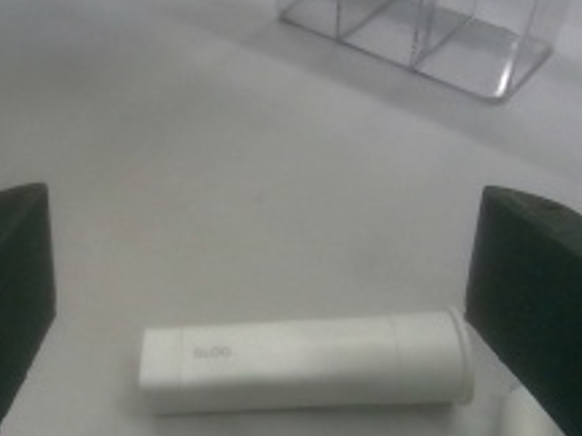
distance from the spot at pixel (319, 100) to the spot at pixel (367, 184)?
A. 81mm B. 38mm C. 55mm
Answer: C
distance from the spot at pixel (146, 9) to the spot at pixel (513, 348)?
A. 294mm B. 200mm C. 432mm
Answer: A
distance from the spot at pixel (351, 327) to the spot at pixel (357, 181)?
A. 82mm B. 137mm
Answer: A
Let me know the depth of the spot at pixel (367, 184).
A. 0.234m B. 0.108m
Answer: A
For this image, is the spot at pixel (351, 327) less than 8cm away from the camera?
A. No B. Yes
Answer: A
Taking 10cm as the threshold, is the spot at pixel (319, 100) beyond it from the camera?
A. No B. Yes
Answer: B
